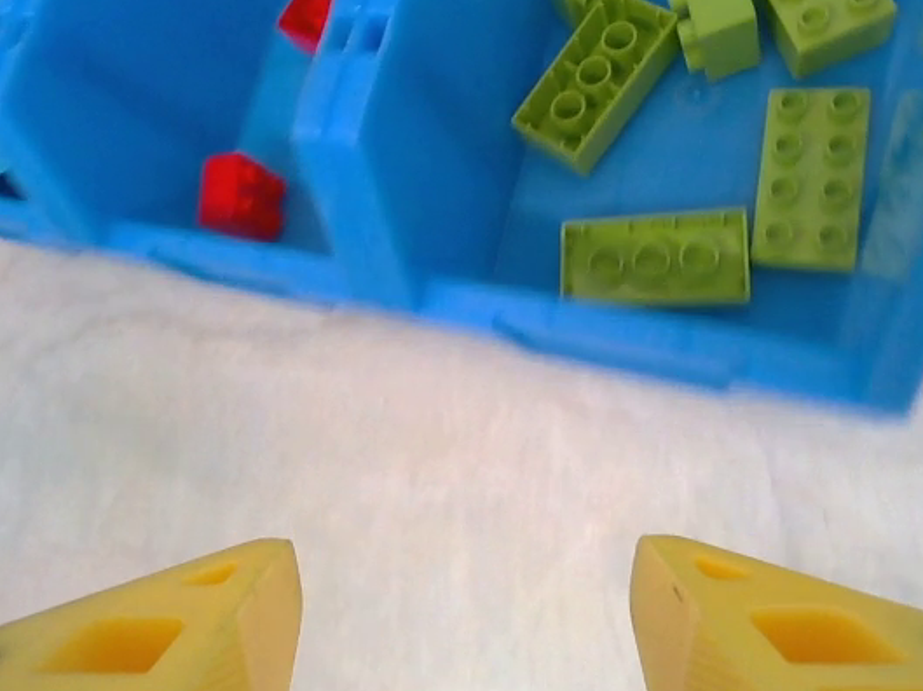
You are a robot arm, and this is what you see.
If the image were rotated by 180 degrees, would the red lego at pixel (241, 194) lie to the left or right of the lime green lego at pixel (834, 11)?
[A] right
[B] left
[A]
To list the small green brick at pixel (815, 138) after the red lego at pixel (241, 194) when naming things across the image from one edge to the other, which edge, right or left, do you begin at?
[A] right
[B] left
[B]
If y counts upward from the bottom of the image, does max(y of the lime green lego at pixel (834, 11), y of the small green brick at pixel (815, 138)) equal the y of the lime green lego at pixel (834, 11)?
[A] yes
[B] no
[A]
